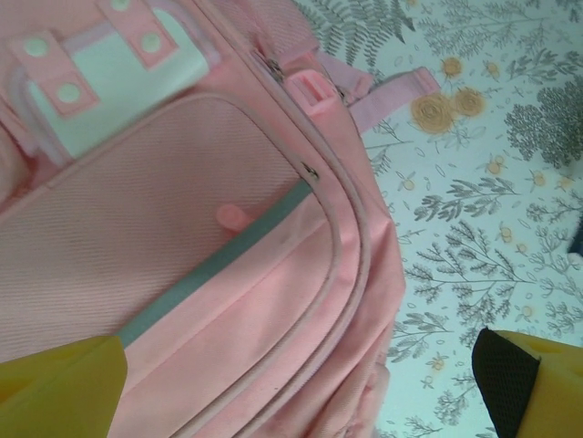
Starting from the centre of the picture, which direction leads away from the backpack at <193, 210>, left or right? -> right
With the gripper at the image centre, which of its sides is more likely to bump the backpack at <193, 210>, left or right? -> left
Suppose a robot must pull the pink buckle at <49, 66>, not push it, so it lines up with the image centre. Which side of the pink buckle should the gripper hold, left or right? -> right
